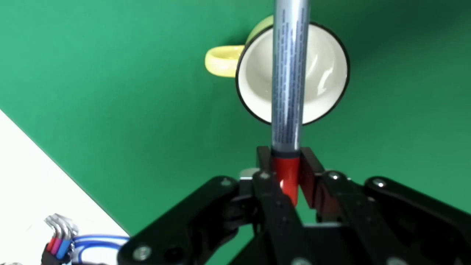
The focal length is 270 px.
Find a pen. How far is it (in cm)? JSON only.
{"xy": [288, 103], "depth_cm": 14.8}
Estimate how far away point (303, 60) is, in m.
0.14
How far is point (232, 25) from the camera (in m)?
0.29
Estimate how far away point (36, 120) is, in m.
0.38
